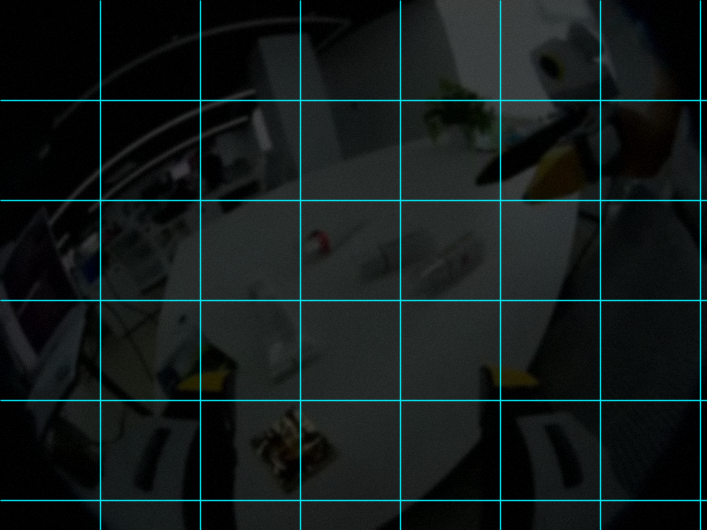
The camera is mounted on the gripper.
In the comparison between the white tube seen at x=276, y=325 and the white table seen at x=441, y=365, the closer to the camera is the white table.
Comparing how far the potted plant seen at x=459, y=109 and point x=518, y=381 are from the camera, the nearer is point x=518, y=381.
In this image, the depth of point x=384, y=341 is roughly 8.8 in.
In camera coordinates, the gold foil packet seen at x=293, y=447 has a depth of 5.7 in.
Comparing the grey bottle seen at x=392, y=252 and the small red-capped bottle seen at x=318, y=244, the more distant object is the small red-capped bottle.
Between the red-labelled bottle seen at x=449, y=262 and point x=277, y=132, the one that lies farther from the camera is point x=277, y=132.
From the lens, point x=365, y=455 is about 5.3 in away.
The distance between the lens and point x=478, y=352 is 7.2 in.
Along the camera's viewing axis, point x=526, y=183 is 18.9 in out.
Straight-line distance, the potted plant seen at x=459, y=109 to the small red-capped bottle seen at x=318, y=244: 39.9 in.
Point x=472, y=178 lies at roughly 22.6 in from the camera.
